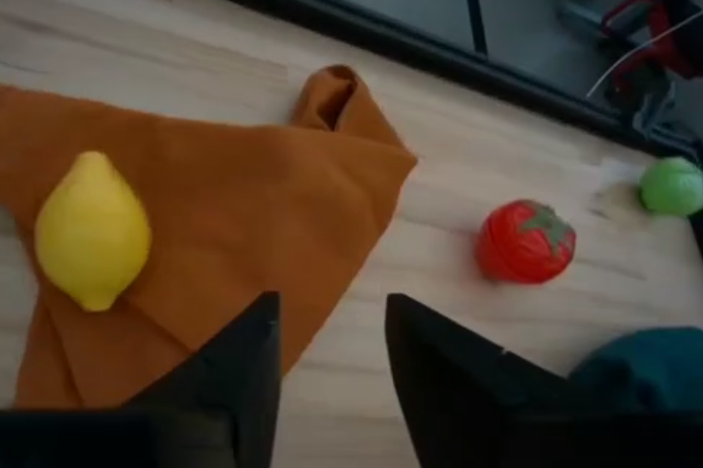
**Question:** Pushed sideways the short way to the frame's border, which border does the red tomato located at (525, 247) hit, right or left?
**Answer:** right

**Question:** Would the yellow fruit located at (90, 228) lead if the yellow fruit located at (90, 228) and the red tomato located at (525, 247) got reeled in toward the camera together?
**Answer:** yes

**Question:** If the red tomato located at (525, 247) shifted slightly right in the frame, would the horizontal distance between the red tomato located at (525, 247) and the yellow fruit located at (90, 228) shrink?
**Answer:** no

**Question:** Does the right side of the frame lie nearer to the yellow fruit located at (90, 228) than the left side does?
**Answer:** no

